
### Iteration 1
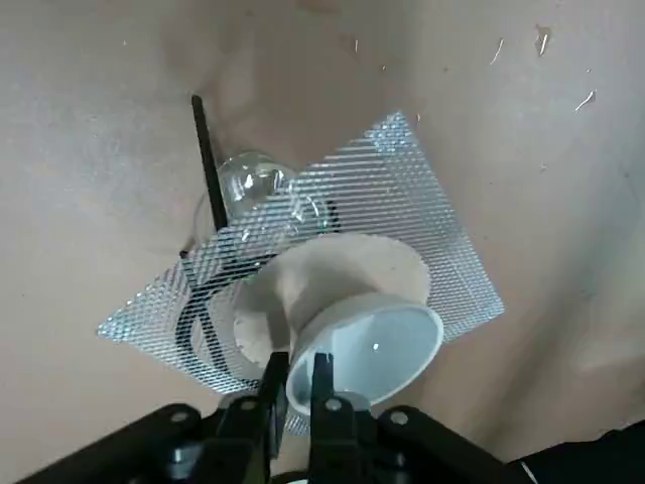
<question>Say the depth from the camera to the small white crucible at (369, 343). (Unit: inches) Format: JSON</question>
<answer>{"value_in": 6.3}</answer>
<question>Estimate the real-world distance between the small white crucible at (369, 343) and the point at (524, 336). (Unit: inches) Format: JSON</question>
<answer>{"value_in": 16.0}</answer>
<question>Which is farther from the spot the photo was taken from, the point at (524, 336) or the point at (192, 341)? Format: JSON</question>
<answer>{"value": "point at (524, 336)"}</answer>
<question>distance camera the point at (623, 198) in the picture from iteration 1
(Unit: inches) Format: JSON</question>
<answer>{"value_in": 14.9}</answer>
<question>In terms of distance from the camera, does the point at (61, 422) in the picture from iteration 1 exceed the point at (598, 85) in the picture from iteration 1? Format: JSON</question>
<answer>{"value": true}</answer>

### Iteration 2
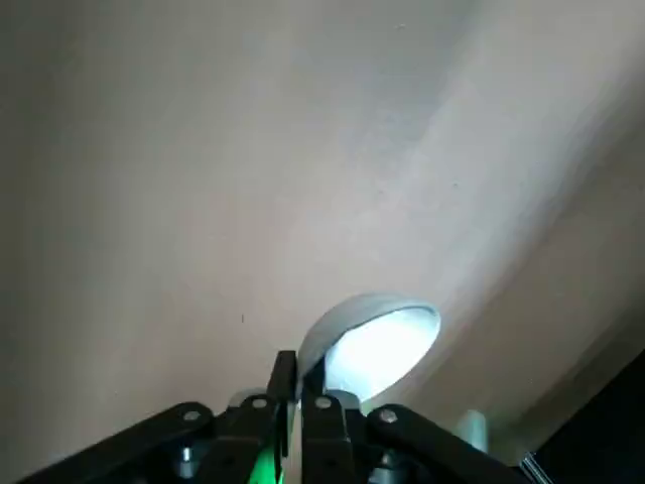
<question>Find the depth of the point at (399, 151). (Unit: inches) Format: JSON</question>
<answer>{"value_in": 13.9}</answer>
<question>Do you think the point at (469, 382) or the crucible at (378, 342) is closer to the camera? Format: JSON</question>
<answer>{"value": "crucible at (378, 342)"}</answer>
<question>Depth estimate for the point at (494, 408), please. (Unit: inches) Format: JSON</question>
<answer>{"value_in": 32.6}</answer>
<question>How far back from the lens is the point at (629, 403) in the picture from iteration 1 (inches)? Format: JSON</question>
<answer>{"value_in": 30.3}</answer>
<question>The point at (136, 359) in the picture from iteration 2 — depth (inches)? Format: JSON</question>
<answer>{"value_in": 14.8}</answer>
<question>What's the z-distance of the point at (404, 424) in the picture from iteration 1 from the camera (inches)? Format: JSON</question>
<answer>{"value_in": 3.9}</answer>
